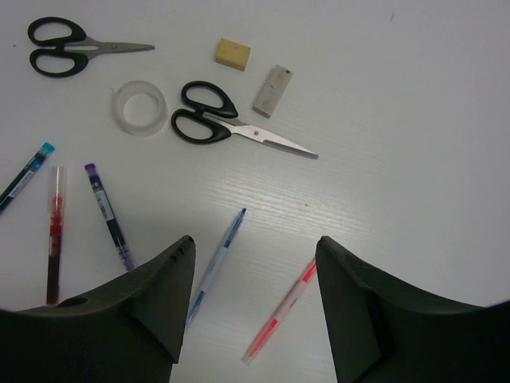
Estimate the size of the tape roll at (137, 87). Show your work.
True span: about 5.4 cm
Edge pixels: (139, 80), (139, 136)
Apparent span = 136 - 80 = 56 px
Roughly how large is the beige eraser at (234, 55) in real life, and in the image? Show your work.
True span: about 3.2 cm
Edge pixels: (216, 49), (247, 59)
Apparent span = sqrt((247 - 216)^2 + (59 - 49)^2) = 33 px
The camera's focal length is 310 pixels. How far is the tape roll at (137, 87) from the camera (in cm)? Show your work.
Depth = focal length * true span / apparent span = 310 * 5.4 / 56 = 29.9 cm
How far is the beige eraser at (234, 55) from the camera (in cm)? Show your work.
Depth = focal length * true span / apparent span = 310 * 3.2 / 33 = 30.1 cm
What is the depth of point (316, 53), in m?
0.35
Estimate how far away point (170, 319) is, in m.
0.11
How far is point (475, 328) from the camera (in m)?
0.04
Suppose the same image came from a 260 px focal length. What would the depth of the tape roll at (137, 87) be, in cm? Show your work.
Depth = focal length * true span / apparent span = 260 * 5.4 / 56 = 25.1 cm
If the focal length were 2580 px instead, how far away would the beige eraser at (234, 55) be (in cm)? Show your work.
Depth = focal length * true span / apparent span = 2580 * 3.2 / 33 = 250.2 cm
